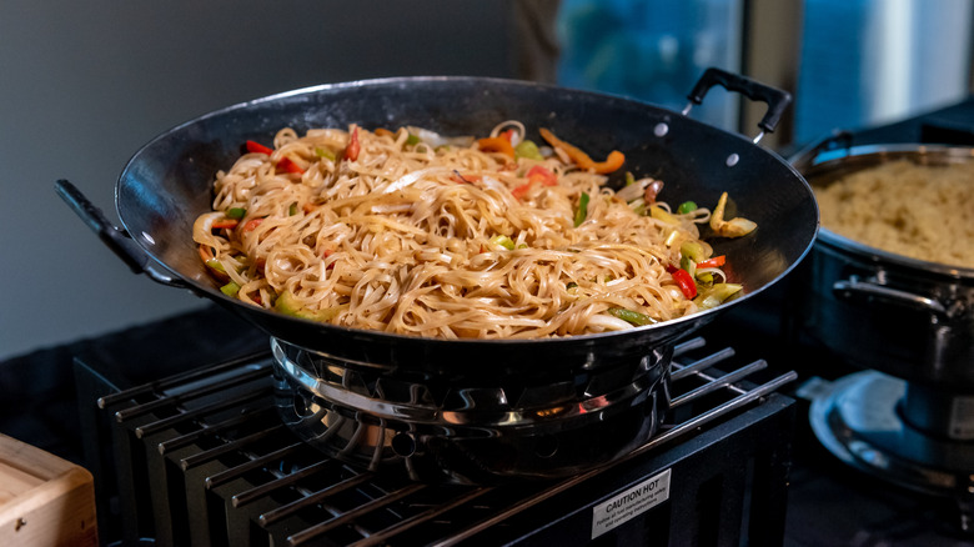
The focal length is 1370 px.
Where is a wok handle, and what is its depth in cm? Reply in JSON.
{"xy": [113, 235], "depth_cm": 74.8}
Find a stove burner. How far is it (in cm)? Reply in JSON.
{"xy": [470, 415], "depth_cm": 78.5}
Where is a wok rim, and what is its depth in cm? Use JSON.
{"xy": [435, 340], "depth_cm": 70.6}
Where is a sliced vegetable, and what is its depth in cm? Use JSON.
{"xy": [583, 156], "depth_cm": 106.0}
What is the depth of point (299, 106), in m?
1.020
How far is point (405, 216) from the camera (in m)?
0.949
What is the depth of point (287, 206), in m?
0.946
